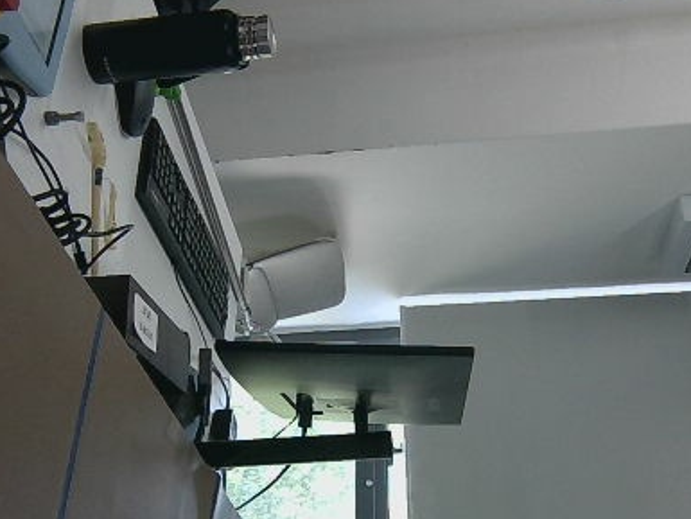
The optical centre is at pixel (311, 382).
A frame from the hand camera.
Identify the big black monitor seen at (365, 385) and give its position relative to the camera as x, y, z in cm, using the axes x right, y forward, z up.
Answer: (7.3, 113.2, -0.4)
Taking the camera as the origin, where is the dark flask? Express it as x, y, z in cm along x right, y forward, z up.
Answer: (-16.8, 99.1, 39.9)
